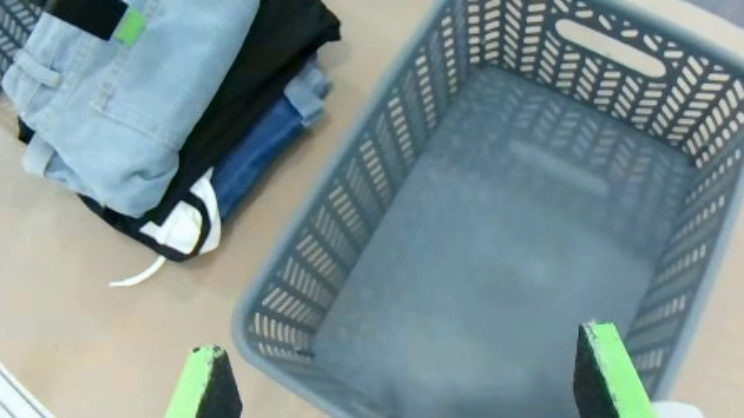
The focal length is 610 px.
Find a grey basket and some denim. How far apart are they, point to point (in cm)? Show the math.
Grey basket: pixel (527, 188), depth ~ 46.1 cm
Denim: pixel (301, 106), depth ~ 46.0 cm
Difference across the image ~ 18.5 cm
Depth difference = 46.1 - 46.0 = 0.1 cm
Total distance = sqrt(difference across the image**2 + depth difference**2) = sqrt(18.5**2 + 0.1**2) = 18.5 cm
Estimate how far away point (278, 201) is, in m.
0.471
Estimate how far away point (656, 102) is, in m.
0.432
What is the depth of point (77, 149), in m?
0.385
